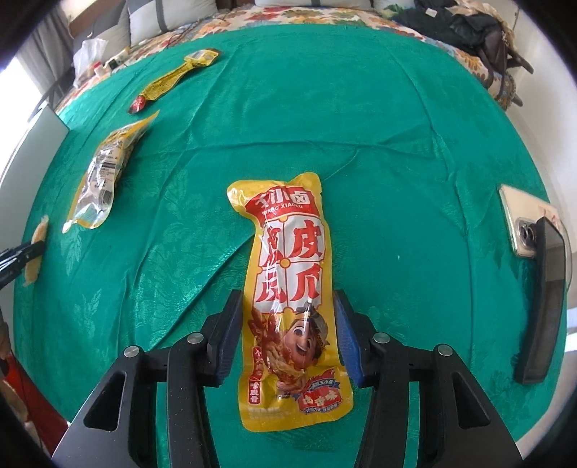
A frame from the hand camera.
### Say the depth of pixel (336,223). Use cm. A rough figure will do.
around 14 centimetres

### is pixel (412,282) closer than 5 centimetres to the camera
no

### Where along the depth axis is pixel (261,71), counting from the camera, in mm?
around 218 millimetres

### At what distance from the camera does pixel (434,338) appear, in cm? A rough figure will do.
around 11 centimetres

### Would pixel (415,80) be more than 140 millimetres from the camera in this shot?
yes

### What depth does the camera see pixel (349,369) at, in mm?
around 75 millimetres

